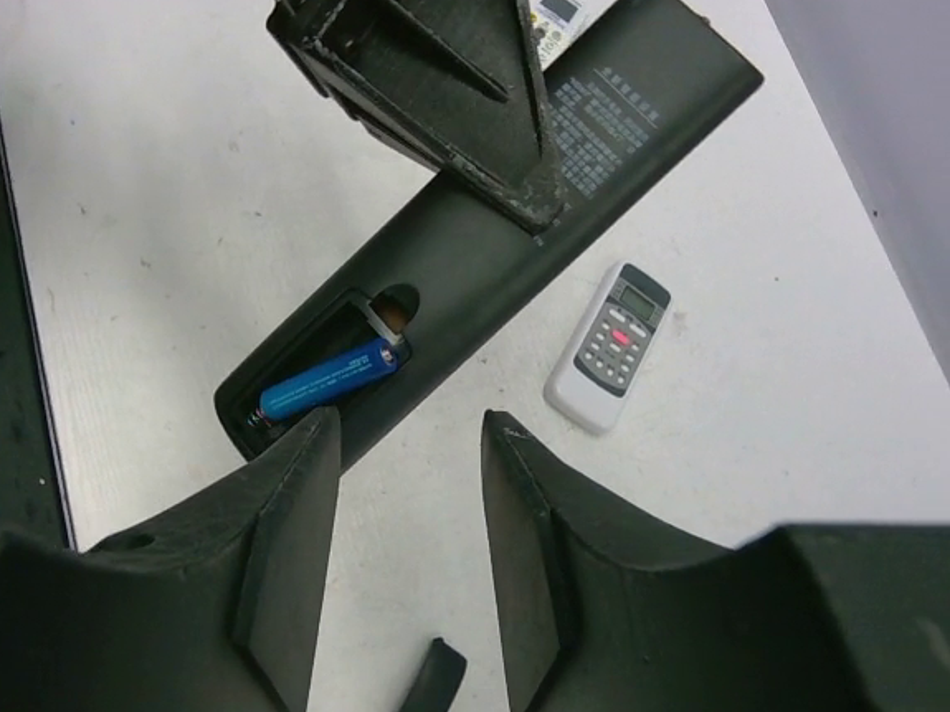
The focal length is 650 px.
### Using a camera frame where z increases straight out from the lens, is the z value of the blue battery located at (x=367, y=362) larger than that of the white remote located at (x=595, y=374)?
A: no
B: yes
A

### In the camera image, the blue battery located at (x=367, y=362) is present on which side of the white remote located at (x=595, y=374): left or right?
A: left
B: right
A

### If someone said the white remote located at (x=595, y=374) is to the right of the blue battery located at (x=367, y=362) in this photo, would they be wrong?
A: yes
B: no
B

### If the blue battery located at (x=367, y=362) were put where the white remote located at (x=595, y=374) is and the white remote located at (x=595, y=374) where the blue battery located at (x=367, y=362) is, would the white remote located at (x=595, y=374) be moving away from the camera?
A: yes
B: no
B

